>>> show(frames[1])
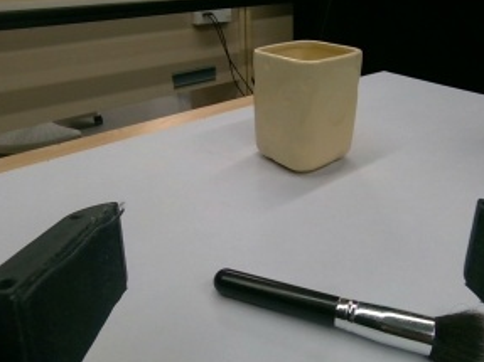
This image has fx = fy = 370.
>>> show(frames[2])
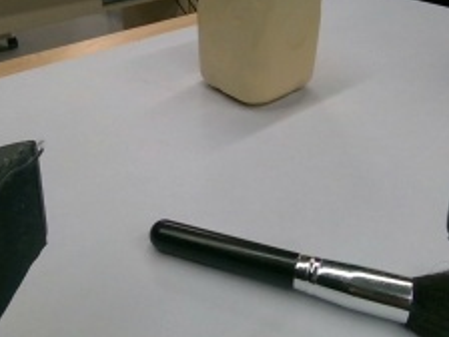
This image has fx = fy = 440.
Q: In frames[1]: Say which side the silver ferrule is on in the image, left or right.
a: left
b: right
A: b: right
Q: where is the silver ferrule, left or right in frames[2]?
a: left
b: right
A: b: right
